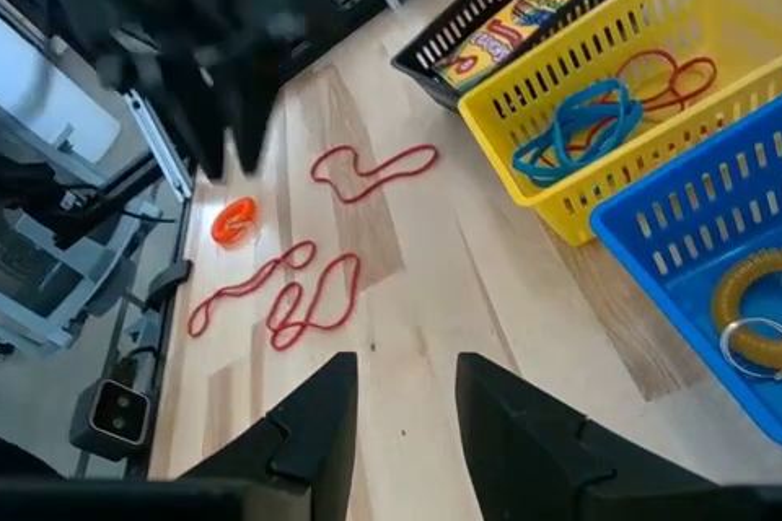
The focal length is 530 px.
Input: How far forward along the gripper's pointing direction does the yellow-and-green crayon box near (507, 28) sit relative to the gripper's fingertips? Report lengths in centimeters. No need to be exact.
Output: 32
Input: What left-right shift would put the TCP in line with the yellow-and-green crayon box near (507, 28)? Report lengths in centimeters. No need to be exact.
Output: right: 9
Input: To aim at the yellow-and-green crayon box near (507, 28), must I shift up or down in what my camera sees?
Output: up
